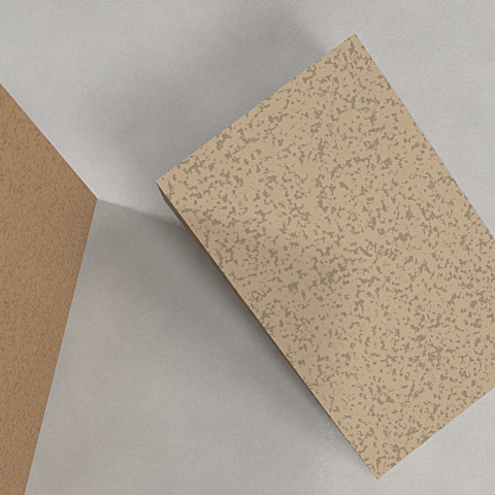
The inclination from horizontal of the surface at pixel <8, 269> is 90 degrees.
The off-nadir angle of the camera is 8 degrees.
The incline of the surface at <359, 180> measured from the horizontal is 16 degrees.
